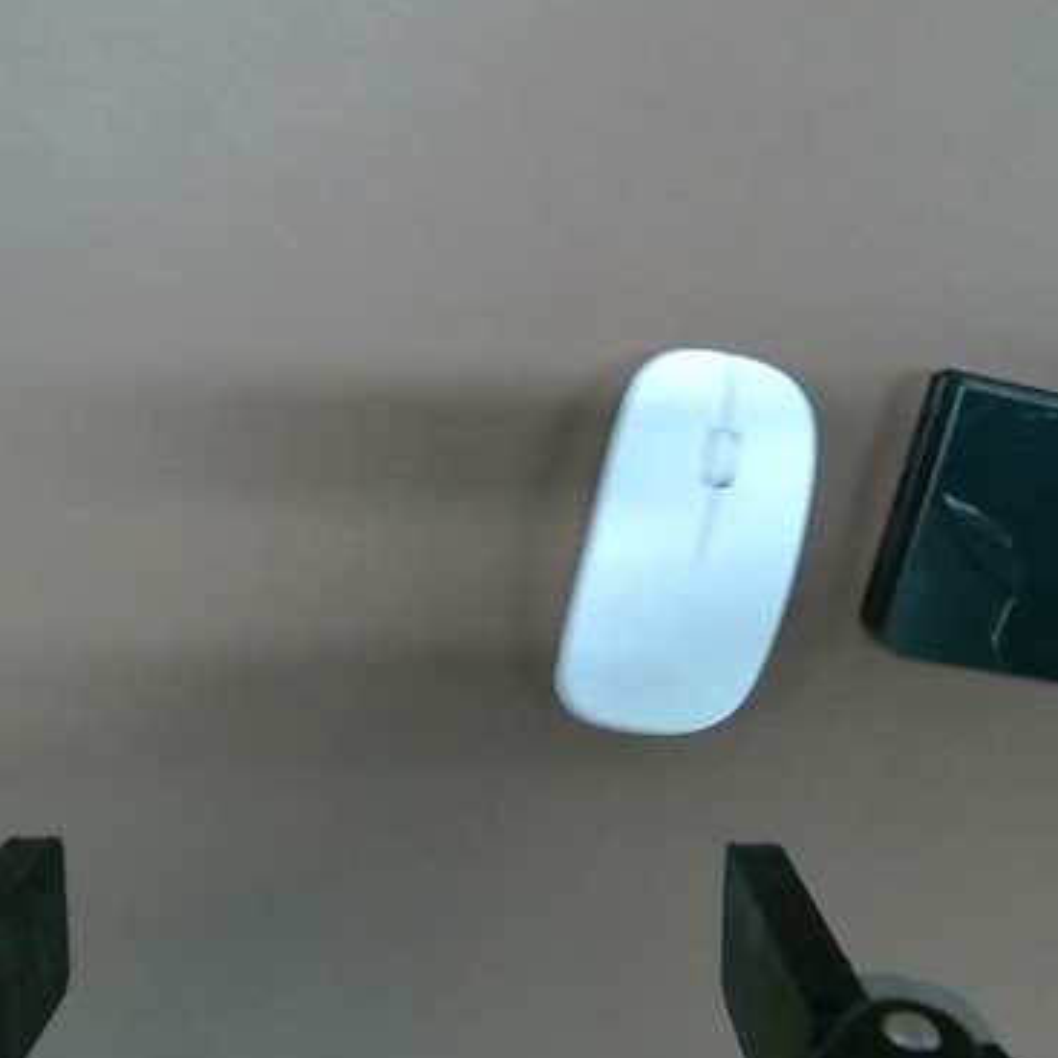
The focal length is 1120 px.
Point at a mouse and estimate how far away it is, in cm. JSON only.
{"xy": [699, 520], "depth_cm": 31.7}
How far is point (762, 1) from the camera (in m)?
0.30
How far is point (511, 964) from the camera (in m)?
0.36
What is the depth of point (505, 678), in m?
0.34
